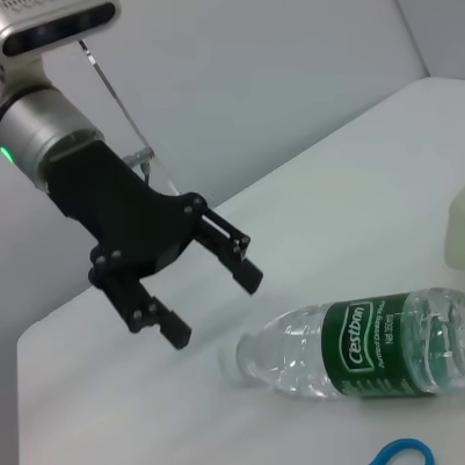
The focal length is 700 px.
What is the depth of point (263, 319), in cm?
58.9
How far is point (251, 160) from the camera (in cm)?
89.3
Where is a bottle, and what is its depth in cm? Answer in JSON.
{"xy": [414, 343], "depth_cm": 39.1}
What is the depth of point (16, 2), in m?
0.39
